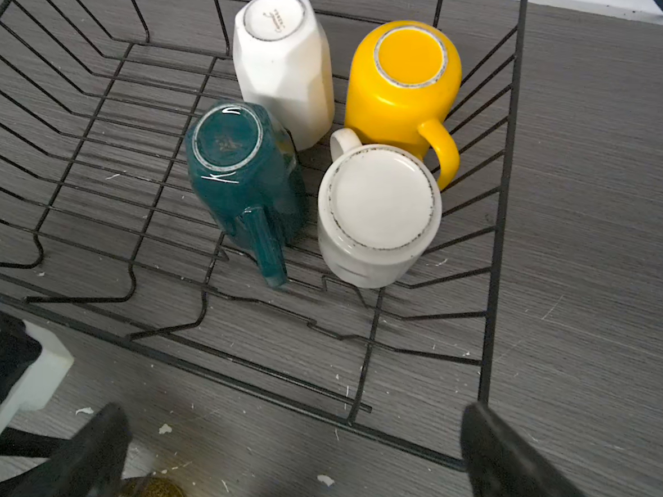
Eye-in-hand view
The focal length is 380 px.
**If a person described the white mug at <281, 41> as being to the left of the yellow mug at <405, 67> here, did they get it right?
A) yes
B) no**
A

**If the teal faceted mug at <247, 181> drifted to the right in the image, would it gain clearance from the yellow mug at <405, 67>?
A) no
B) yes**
A

